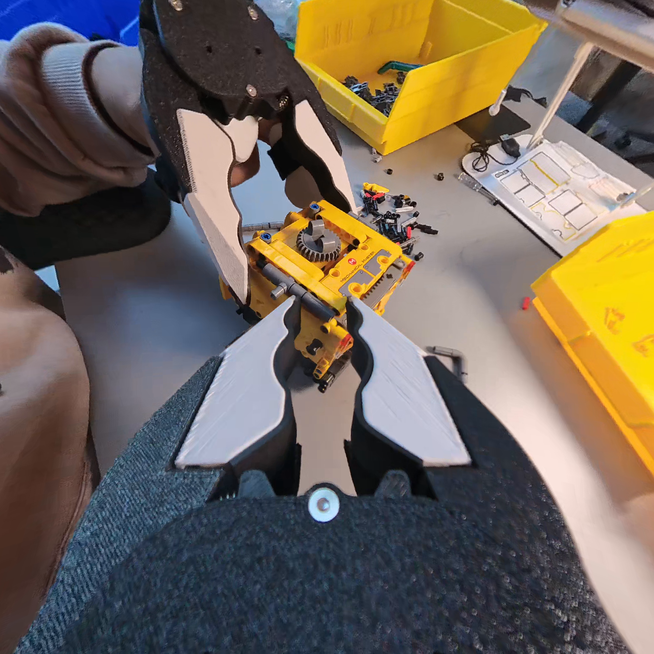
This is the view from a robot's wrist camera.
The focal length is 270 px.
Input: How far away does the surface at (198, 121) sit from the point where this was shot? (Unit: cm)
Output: 14.1 cm
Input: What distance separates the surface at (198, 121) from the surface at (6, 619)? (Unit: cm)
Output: 29.9 cm
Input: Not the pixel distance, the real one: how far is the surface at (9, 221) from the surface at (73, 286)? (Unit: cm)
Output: 10.1 cm
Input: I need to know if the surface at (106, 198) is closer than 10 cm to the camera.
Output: No
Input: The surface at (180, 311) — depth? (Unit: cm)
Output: 27.5 cm
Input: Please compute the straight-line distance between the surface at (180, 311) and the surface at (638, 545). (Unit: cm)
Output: 42.7 cm
